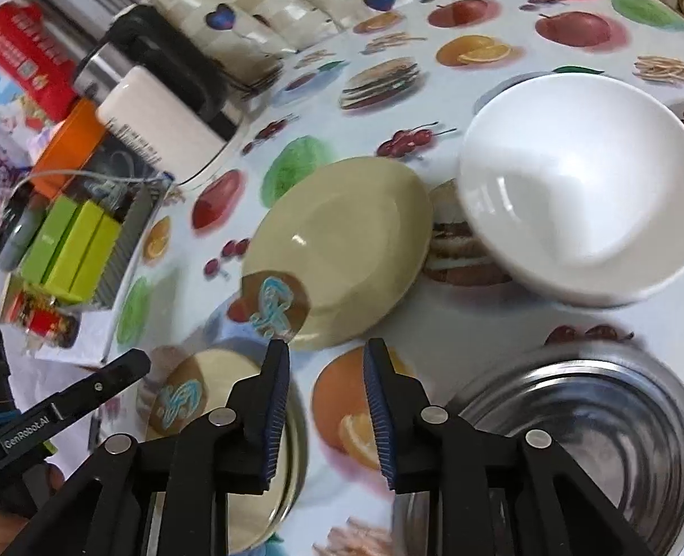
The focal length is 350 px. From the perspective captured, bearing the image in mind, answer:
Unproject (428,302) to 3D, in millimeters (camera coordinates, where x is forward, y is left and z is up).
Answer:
(192, -49, -14)

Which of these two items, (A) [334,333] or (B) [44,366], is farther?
(B) [44,366]

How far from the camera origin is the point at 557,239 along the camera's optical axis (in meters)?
0.148

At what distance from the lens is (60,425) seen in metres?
0.126

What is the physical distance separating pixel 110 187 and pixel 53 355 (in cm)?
40.1

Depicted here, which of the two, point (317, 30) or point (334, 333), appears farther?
point (317, 30)

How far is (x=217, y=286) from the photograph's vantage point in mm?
302

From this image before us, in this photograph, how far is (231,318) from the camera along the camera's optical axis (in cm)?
27.3

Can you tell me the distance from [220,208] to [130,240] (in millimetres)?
219

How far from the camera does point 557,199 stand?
0.482 feet

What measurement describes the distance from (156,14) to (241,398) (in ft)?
1.204

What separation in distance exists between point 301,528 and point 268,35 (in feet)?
2.004

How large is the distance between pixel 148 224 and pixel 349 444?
0.478 metres

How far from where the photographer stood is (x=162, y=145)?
0.366m

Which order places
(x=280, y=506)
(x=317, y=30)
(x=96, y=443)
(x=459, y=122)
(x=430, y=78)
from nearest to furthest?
(x=280, y=506) < (x=459, y=122) < (x=430, y=78) < (x=96, y=443) < (x=317, y=30)

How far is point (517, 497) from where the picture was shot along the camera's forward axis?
0.194 ft

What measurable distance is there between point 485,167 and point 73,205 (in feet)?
1.847

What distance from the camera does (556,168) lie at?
139 mm

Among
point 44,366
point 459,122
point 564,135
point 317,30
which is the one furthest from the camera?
point 44,366

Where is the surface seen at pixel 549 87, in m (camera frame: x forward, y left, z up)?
(0.121, -0.097, 0.085)

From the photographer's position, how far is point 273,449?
0.262ft

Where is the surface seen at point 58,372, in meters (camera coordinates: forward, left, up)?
(0.813, 0.907, -0.324)

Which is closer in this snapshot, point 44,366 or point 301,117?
point 301,117
